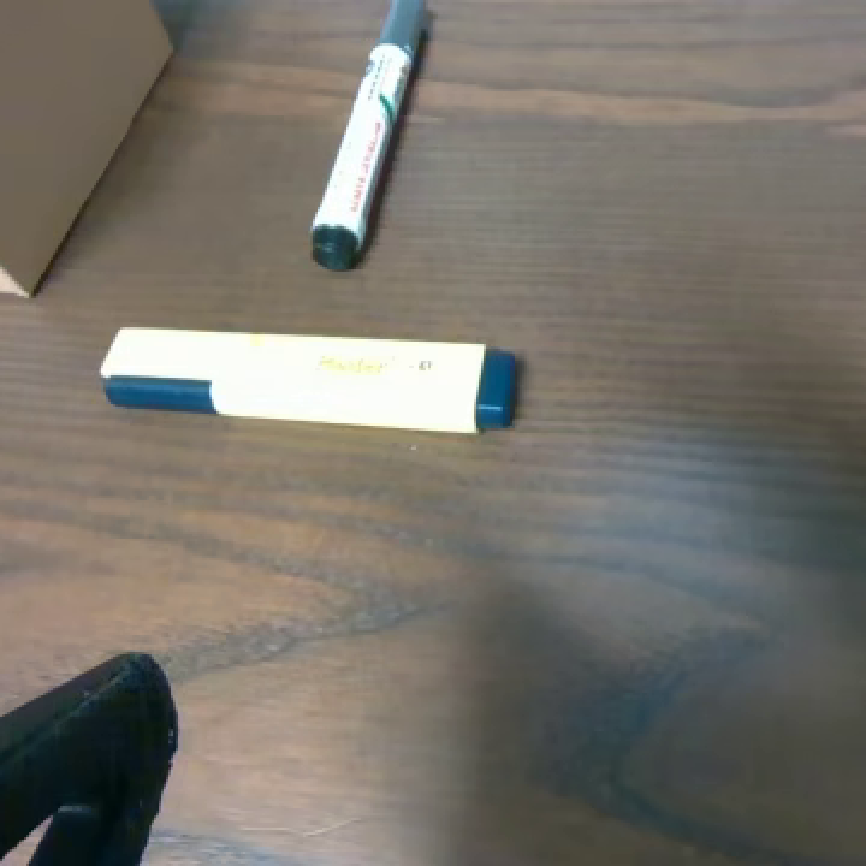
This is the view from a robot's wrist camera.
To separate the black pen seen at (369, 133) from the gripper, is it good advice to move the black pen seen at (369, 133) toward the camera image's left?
yes
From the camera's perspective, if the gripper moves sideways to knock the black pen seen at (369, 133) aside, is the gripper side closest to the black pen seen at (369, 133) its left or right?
left
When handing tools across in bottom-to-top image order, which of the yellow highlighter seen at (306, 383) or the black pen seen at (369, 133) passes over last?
the black pen
